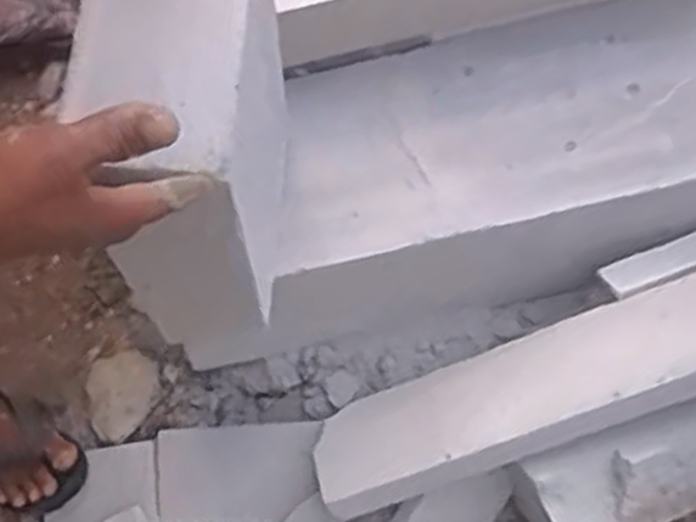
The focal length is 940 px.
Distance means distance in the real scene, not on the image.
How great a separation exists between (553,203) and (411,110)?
154mm

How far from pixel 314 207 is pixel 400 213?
0.256 feet

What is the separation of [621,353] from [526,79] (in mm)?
266

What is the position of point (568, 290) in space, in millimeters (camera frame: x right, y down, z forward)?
(222, 31, 1026)

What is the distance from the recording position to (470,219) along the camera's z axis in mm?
848

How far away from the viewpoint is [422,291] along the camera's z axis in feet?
3.515

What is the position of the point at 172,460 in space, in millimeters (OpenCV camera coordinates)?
(-197, 219, 1015)

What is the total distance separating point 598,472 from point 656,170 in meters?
0.275

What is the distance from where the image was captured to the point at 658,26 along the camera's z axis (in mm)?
942

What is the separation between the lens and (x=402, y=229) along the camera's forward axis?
0.850 meters

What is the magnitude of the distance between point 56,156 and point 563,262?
738 mm

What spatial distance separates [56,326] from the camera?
1.121 m

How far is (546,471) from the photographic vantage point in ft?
2.926

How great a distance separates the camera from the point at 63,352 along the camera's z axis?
3.658ft

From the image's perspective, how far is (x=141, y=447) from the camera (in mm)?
1039

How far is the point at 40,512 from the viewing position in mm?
991

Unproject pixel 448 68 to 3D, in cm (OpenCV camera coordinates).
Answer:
(8.9, -18.2, 91.8)
